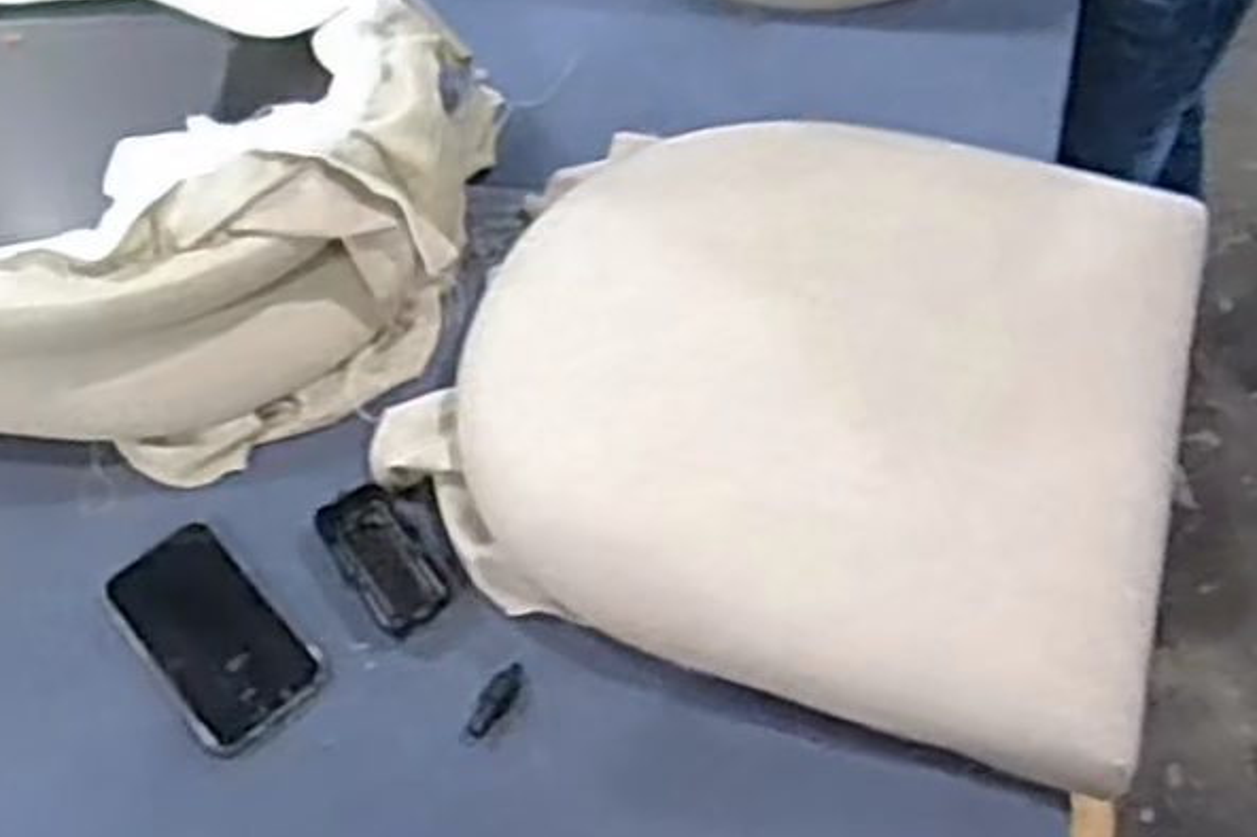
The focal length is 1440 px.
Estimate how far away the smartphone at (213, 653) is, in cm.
89.7
